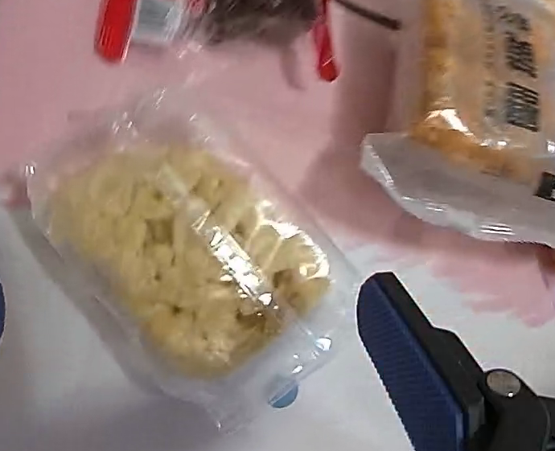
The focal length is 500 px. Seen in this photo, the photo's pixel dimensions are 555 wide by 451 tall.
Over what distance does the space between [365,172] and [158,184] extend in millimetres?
91

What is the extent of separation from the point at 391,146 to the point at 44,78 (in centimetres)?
13.8

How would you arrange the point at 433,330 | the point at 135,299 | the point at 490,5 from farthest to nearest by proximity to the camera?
the point at 490,5, the point at 135,299, the point at 433,330

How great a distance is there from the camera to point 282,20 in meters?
0.197

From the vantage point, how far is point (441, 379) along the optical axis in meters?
0.084

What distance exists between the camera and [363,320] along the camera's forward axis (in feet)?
0.395

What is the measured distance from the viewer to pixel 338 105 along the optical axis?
20.5cm

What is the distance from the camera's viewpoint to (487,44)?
182 mm

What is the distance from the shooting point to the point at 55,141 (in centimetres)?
17.0

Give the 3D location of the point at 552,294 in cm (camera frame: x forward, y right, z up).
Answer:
(23.4, 14.8, -4.2)

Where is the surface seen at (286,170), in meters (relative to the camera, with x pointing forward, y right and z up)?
(0.196, 0.004, 0.022)

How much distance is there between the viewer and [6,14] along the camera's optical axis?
0.166 m

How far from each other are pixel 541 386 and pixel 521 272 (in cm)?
6.5

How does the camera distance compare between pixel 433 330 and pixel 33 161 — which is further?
pixel 33 161

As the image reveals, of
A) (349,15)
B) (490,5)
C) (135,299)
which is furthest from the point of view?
(349,15)

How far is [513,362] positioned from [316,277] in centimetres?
12.9

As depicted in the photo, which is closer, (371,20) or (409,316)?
(409,316)

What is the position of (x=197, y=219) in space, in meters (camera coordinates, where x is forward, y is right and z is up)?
(0.159, -0.026, 0.002)

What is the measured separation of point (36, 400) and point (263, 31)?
0.174m

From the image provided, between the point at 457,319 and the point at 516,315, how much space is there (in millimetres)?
40

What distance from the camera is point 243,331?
0.163 metres

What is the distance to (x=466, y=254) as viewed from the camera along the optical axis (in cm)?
21.9
